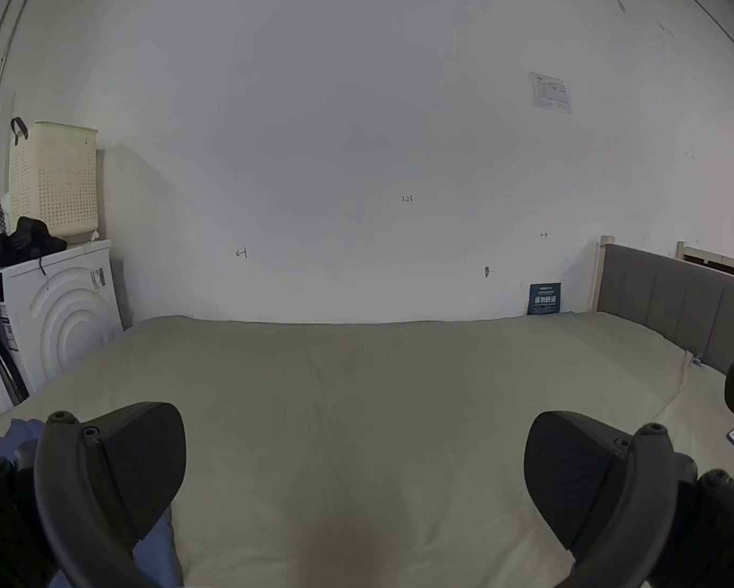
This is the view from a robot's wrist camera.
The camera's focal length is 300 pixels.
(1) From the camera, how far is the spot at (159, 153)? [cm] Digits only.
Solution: 99
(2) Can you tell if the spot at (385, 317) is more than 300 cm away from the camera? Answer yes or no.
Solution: no
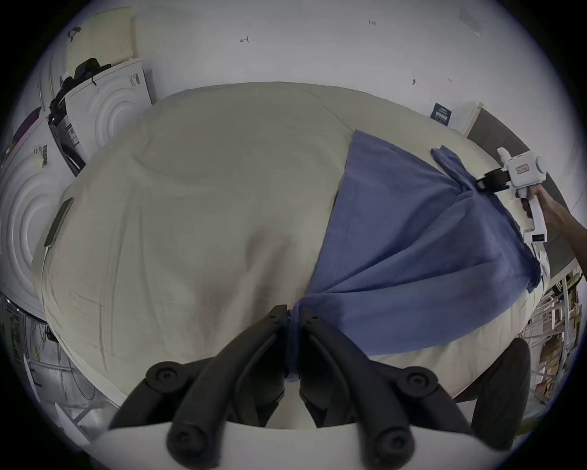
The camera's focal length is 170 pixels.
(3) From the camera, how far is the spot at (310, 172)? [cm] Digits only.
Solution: 21
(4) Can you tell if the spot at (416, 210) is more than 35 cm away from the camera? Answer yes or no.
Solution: no
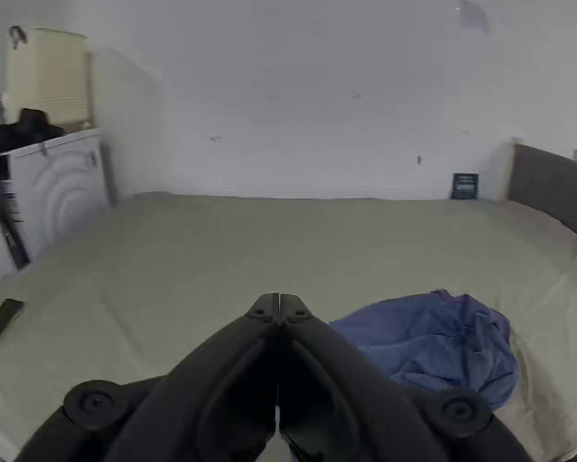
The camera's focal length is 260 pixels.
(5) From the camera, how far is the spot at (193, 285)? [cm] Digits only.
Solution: 60
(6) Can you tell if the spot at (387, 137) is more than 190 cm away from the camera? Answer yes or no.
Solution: no
